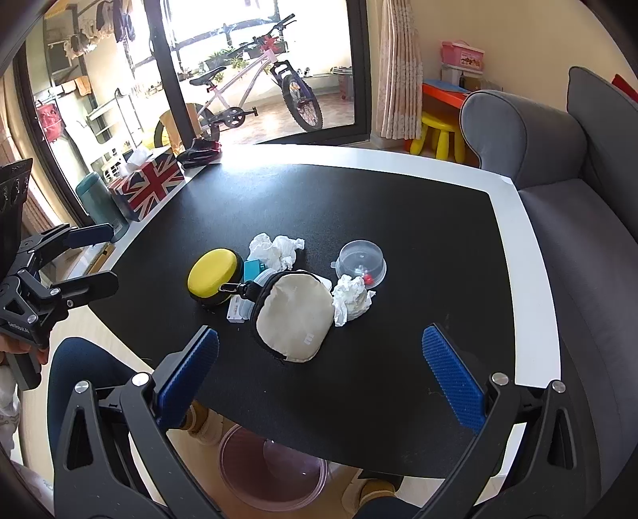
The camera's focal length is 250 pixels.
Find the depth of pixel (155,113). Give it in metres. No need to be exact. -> Close to 2.09 m.
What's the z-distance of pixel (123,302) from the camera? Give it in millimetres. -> Roughly 295 mm.
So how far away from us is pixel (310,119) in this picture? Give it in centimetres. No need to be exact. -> It's 156 cm away.
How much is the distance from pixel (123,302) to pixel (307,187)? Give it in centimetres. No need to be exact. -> They're about 37 cm apart.
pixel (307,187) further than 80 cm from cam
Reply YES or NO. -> NO
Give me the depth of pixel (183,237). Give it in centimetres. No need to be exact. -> Depth: 37 cm.
